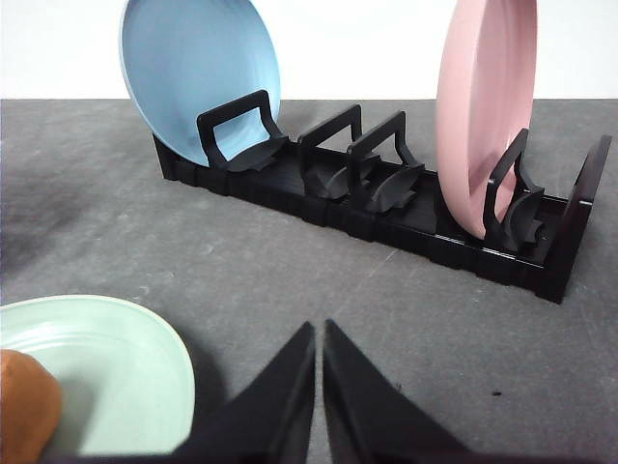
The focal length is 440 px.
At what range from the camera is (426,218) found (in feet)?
1.279

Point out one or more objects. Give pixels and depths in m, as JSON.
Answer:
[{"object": "pink plate", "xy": [482, 105], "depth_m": 0.359}, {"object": "green plate", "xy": [116, 373], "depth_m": 0.258}, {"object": "blue plate", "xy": [197, 72], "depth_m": 0.465}, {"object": "black dish rack", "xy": [386, 207], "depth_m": 0.380}, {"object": "potato", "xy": [24, 406], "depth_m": 0.201}]

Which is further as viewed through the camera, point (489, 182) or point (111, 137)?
point (111, 137)

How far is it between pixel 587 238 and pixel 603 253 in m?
0.022

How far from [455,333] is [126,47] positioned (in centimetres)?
35.6

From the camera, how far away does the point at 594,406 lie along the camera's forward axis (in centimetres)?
23.3

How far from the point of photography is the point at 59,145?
1.917 ft

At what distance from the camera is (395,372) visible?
0.840ft

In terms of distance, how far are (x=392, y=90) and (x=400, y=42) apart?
7.0 cm

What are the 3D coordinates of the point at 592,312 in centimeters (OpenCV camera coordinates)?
(18.2, 5.4, 29.0)

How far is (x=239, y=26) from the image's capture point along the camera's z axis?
492mm

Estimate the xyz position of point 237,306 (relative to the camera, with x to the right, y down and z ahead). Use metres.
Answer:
(-0.057, 0.054, 0.308)

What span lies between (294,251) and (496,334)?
0.163 metres

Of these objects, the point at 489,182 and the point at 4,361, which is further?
the point at 489,182

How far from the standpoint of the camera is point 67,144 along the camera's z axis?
58.7cm

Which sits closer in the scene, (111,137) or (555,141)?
(555,141)

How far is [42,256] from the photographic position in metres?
0.369

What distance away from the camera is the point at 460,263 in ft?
1.088
